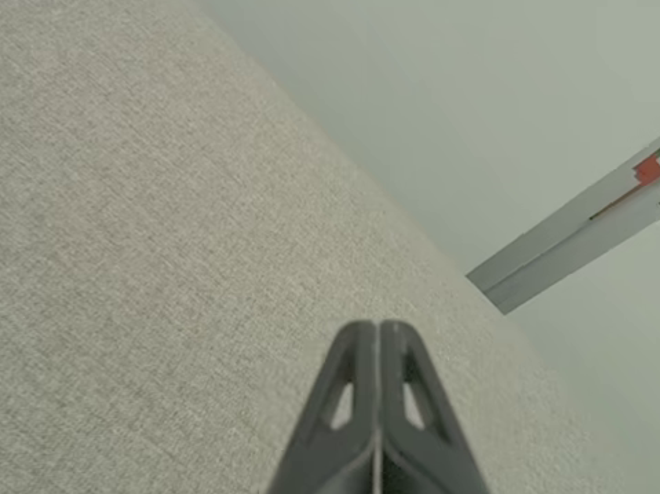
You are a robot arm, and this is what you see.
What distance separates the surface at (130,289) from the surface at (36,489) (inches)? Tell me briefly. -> The distance separating the surface at (130,289) and the surface at (36,489) is roughly 3.1 inches.
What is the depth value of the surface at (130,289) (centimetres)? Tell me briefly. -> Along the camera's viewing axis, the surface at (130,289) is 23.6 centimetres out.
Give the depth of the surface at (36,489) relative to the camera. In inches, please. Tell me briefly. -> Along the camera's viewing axis, the surface at (36,489) is 6.9 inches out.
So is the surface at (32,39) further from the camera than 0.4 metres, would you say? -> no
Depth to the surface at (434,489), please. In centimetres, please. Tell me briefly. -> The z-distance from the camera to the surface at (434,489) is 7.2 centimetres.
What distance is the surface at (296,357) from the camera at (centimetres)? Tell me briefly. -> The camera sees the surface at (296,357) at a depth of 27.3 centimetres.
